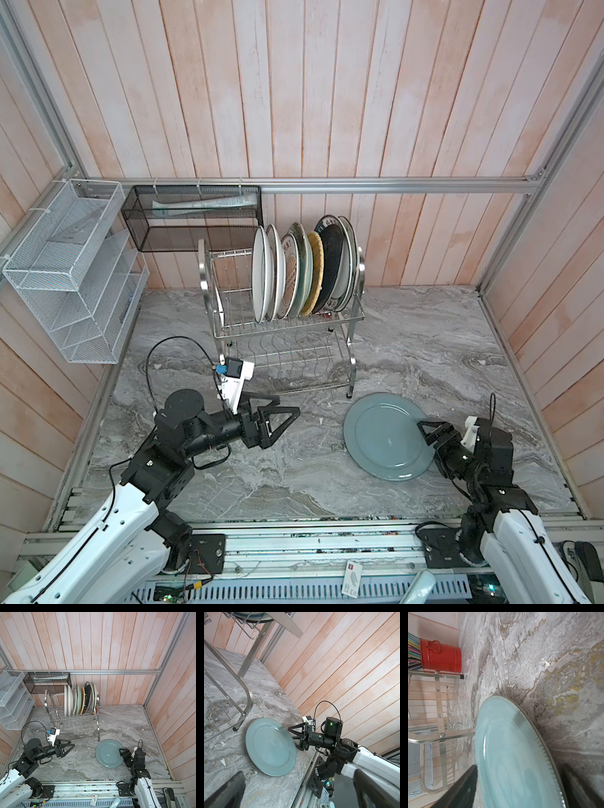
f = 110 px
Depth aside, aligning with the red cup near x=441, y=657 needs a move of 26 centimeters left and 6 centimeters up.
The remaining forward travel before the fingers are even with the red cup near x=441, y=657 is 35 centimeters.
